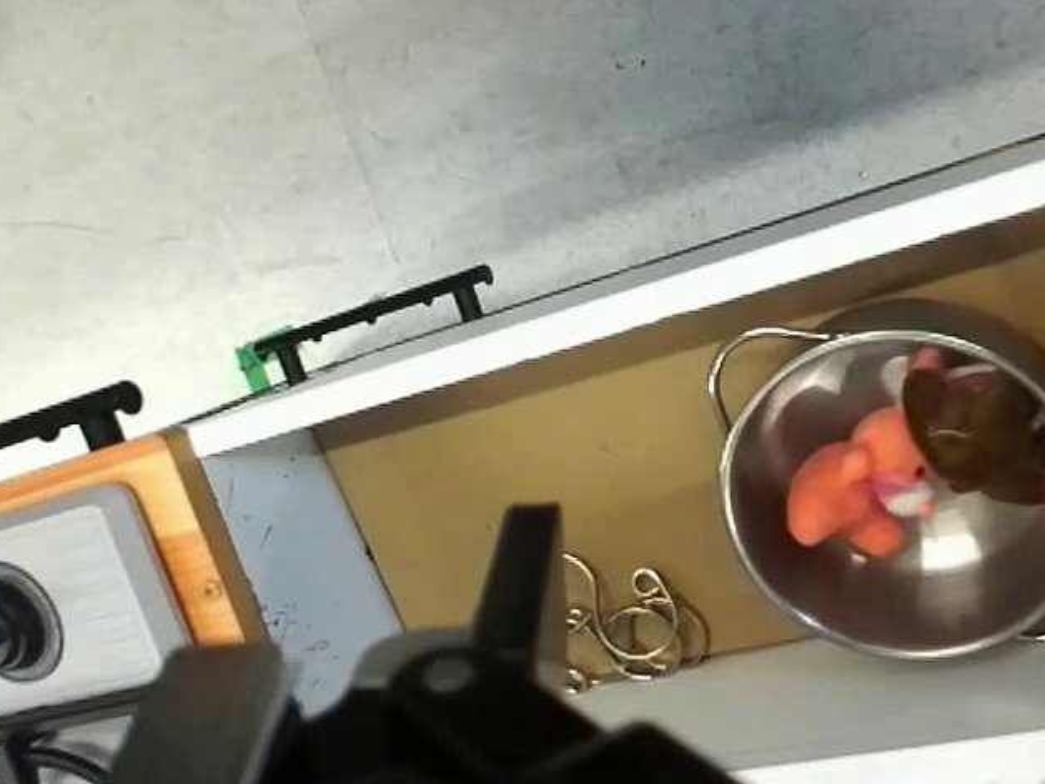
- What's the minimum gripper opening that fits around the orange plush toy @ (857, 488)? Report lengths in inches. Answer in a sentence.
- The width of the orange plush toy @ (857, 488) is 2.1 in.
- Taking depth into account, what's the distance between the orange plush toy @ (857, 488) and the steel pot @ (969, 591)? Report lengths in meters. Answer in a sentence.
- The 3D distance between the orange plush toy @ (857, 488) and the steel pot @ (969, 591) comes to 0.053 m.
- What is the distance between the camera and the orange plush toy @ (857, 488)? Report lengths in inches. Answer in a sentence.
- From where the picture was taken, the orange plush toy @ (857, 488) is about 16.8 in away.
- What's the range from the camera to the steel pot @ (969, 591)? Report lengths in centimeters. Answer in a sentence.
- Measured from the camera, the steel pot @ (969, 591) is 42.8 cm away.
